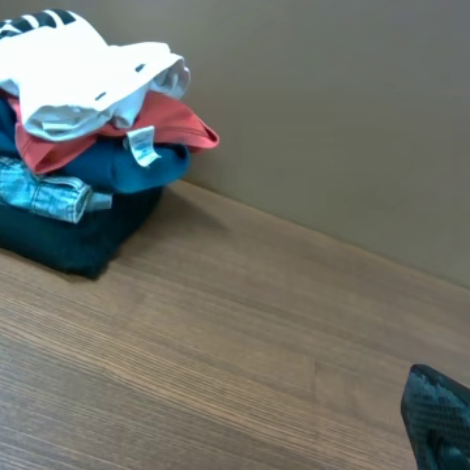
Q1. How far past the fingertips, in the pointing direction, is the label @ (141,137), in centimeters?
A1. Estimated 34.2 centimeters.

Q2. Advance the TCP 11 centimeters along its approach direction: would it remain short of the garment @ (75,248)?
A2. Yes

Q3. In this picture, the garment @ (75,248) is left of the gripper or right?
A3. The answer is left.

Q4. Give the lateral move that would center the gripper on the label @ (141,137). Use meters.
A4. About 0.059 meters left.

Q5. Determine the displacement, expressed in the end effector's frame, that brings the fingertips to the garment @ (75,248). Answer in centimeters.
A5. Go 11.2 centimeters left, 10.2 centimeters down and 25.9 centimeters forward.

